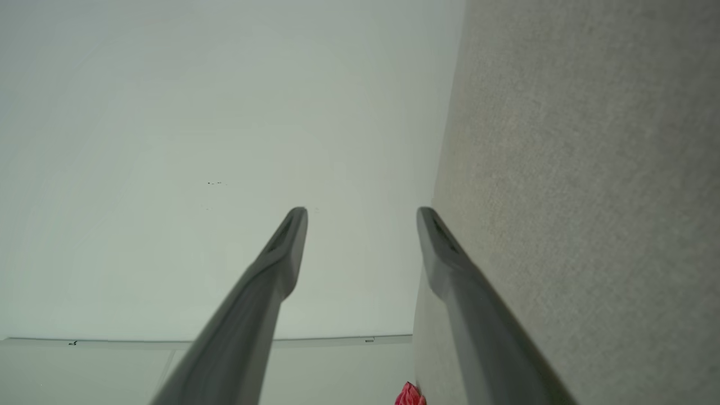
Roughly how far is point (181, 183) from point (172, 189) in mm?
30

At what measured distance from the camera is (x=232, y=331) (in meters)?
0.062

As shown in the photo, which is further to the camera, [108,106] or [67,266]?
[67,266]

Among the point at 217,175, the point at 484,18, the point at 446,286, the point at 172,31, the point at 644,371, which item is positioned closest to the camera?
the point at 446,286

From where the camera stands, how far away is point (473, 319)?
64 mm

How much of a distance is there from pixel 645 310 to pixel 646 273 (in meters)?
0.017

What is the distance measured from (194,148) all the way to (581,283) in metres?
0.706

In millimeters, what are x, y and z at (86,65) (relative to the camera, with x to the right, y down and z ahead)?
(-556, -271, 522)

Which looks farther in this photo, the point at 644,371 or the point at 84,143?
the point at 84,143

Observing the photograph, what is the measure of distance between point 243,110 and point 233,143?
0.080 m

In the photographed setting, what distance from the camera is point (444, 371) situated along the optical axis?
0.359 metres

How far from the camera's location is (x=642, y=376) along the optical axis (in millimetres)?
115

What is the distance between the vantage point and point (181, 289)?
82.4 centimetres

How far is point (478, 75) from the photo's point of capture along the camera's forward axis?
0.827 ft

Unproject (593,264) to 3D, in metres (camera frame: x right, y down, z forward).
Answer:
(0.121, 0.034, 0.138)

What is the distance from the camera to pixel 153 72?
543 mm

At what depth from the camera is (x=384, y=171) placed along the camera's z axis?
0.667 metres
